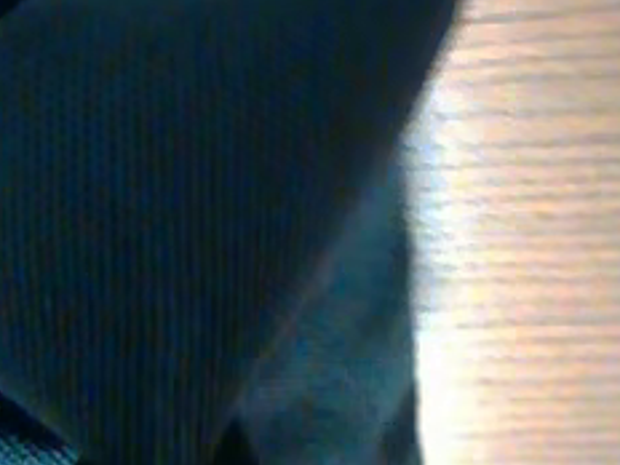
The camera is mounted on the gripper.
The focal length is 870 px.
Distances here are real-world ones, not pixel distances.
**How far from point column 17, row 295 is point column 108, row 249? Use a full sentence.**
As the crow flies, point column 108, row 249 to point column 17, row 295 is 10 mm.

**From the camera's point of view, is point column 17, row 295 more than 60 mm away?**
yes

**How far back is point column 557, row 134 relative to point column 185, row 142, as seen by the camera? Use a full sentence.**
The distance from the camera to point column 557, row 134 exceeds that to point column 185, row 142 by 63 mm.

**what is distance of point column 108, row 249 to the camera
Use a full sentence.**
From where the picture was taken, point column 108, row 249 is about 82 mm away.

